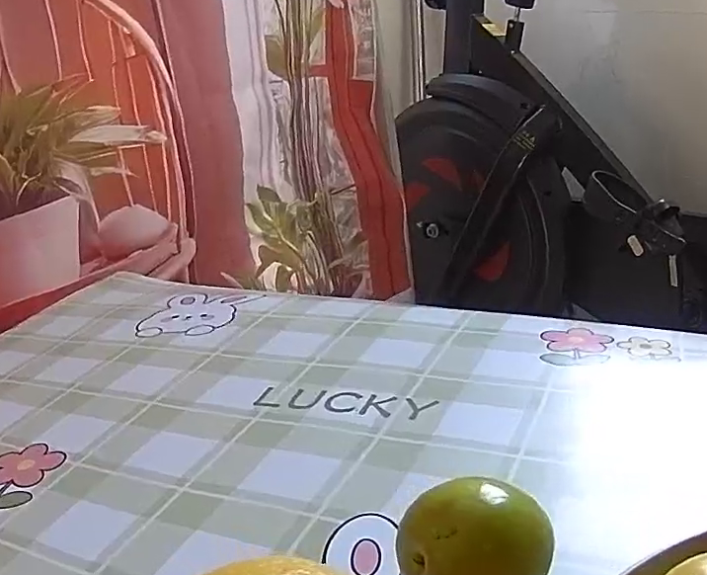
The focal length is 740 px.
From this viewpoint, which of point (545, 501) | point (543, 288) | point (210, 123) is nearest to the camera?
point (545, 501)

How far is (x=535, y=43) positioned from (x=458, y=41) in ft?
0.884

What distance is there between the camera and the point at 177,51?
75.0 centimetres

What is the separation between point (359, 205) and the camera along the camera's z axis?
1131 mm

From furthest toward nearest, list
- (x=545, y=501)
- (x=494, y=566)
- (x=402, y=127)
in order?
(x=402, y=127)
(x=545, y=501)
(x=494, y=566)

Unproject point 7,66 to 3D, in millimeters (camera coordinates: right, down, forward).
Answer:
(-310, -217, 616)

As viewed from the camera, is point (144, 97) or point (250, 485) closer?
point (250, 485)

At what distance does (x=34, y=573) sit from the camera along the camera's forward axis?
24.4 cm

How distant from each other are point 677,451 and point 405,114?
105.5 cm

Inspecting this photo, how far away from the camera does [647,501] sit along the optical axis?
252mm

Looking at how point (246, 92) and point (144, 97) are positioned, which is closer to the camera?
point (144, 97)

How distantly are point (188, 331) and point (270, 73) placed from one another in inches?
21.49

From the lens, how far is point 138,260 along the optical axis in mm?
720

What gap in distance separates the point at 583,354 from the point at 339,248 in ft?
2.418

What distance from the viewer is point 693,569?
0.159 meters

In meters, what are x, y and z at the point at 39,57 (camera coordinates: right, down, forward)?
(-0.287, -0.228, 0.636)

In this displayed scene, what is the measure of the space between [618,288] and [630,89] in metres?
0.416

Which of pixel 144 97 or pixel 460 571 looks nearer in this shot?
pixel 460 571

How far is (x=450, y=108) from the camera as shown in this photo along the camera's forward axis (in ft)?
3.849

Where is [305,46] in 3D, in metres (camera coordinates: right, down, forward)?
(-0.058, -0.333, 0.984)

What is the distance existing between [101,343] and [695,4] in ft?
3.556

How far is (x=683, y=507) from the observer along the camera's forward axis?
9.66 inches

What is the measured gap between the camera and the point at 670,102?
3.856 ft
